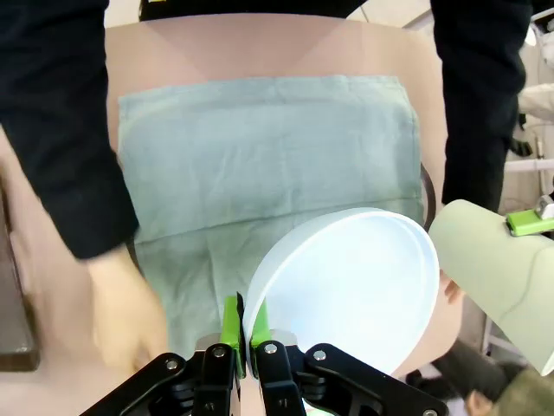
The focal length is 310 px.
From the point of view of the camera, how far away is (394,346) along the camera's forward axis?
6.43 inches

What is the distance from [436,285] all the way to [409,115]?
344 millimetres

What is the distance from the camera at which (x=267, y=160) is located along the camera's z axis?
37.9 centimetres

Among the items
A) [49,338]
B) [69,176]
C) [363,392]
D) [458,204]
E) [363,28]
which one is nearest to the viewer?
[363,392]

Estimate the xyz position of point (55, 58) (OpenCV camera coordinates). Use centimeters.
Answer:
(-15.9, -11.5, 17.3)

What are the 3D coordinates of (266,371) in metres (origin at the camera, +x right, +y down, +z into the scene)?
(-0.001, 0.050, 0.093)

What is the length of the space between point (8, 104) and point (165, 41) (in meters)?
0.240

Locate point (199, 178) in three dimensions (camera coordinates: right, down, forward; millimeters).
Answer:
(-82, -42, 358)

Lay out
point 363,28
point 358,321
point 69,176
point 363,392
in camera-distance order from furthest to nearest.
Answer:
point 363,28, point 69,176, point 358,321, point 363,392

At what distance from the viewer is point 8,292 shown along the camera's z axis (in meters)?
0.305

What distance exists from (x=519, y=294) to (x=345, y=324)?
11.4 centimetres

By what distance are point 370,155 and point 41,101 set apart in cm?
39.2

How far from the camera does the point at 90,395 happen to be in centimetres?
34.2

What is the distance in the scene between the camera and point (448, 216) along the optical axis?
0.752ft

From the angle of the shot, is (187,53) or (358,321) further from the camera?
(187,53)

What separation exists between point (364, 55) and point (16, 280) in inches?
23.20

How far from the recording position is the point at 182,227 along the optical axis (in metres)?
0.355

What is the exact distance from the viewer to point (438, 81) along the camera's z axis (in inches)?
18.21

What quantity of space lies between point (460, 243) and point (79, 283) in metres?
0.410

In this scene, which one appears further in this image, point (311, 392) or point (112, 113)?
point (112, 113)

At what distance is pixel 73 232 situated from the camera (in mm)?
223

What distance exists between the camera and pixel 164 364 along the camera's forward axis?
0.312ft

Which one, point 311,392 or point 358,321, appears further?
point 358,321
